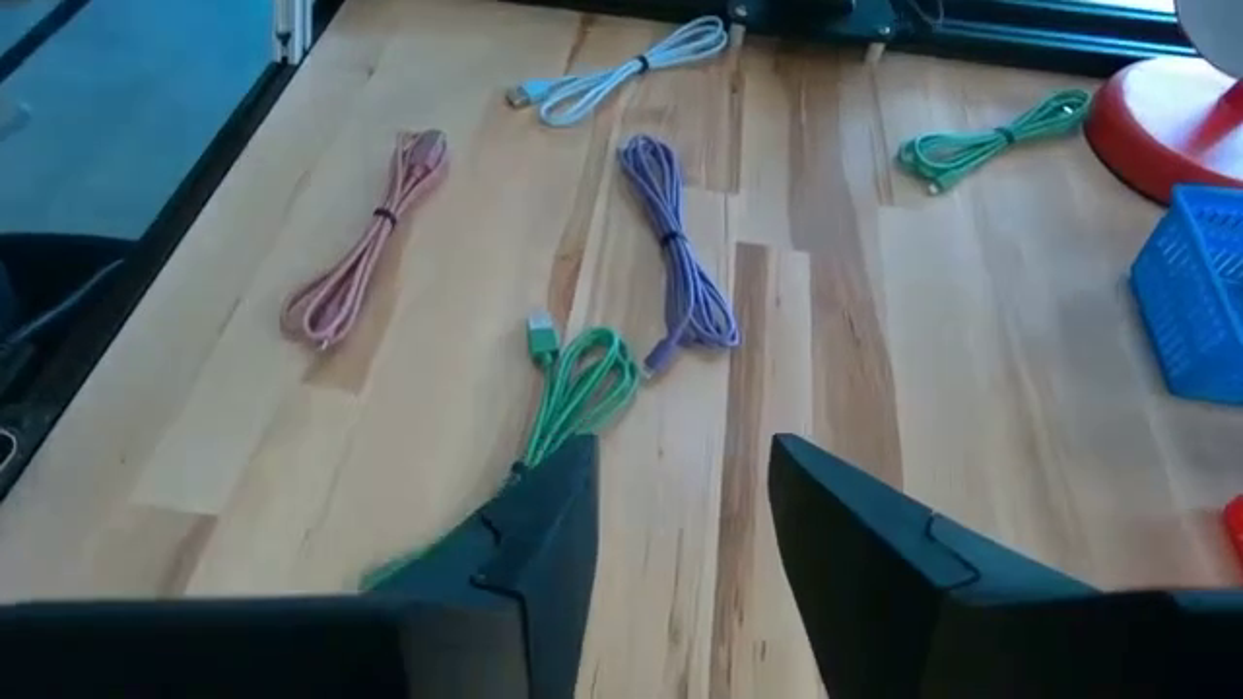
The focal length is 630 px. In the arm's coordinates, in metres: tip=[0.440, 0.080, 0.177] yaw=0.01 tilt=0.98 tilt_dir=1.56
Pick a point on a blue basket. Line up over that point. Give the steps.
Blue basket: at (1189, 311)
Going straight down, the gripper lands at: (650, 651)
Error right in the image ≈ 0.283 m
Error up in the image ≈ 0.156 m
Image right, in the arm's axes = (cos(yaw), sin(yaw)) = (cos(0.01), sin(0.01)) = (1.000, 0.010)
Image up, in the arm's axes = (-sin(yaw), cos(yaw)) = (-0.010, 1.000)
Move = error right × image right + error up × image up = 0.283 × (1.000, 0.010) + 0.156 × (-0.010, 1.000) = (0.281, 0.159) m
Target = tip + move = (0.440, 0.080) + (0.281, 0.159) = (0.721, 0.239) m
Distance to move = √(0.281² + 0.159²) = 0.323 m
Lined up before moving (within 0.02 m)? 0.323 ≥ 0.02, so no
